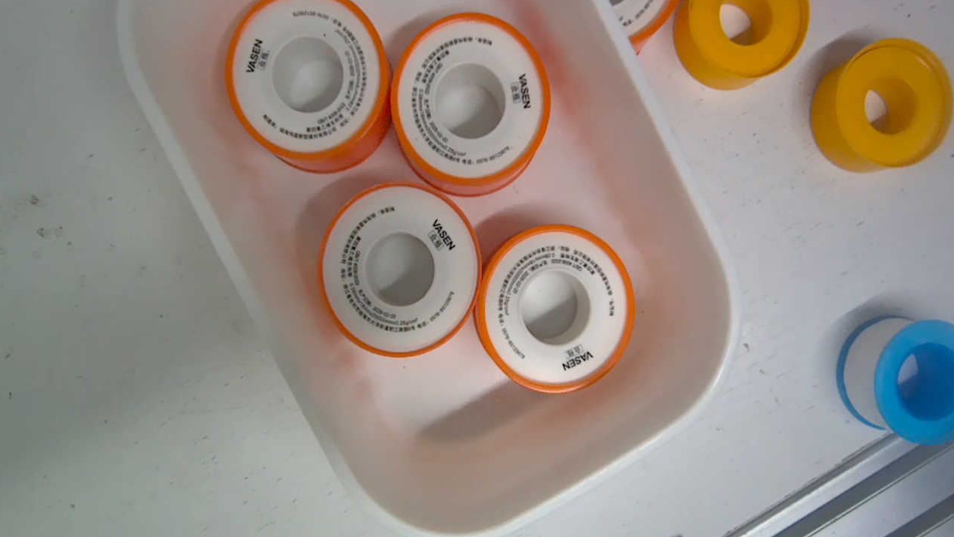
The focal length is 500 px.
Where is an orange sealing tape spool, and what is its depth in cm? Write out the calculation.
Location: (308, 68)
Opposite edges: (226, 79), (389, 79)
Size in the image = 389 - 226 = 163 px
Physical size: about 7.0 cm
Depth = focal length * physical size / size in the image = 500 * 7.0 / 163 = 21.5 cm
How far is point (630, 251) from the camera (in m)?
0.241
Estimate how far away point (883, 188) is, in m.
0.253
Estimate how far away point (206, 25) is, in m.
0.213
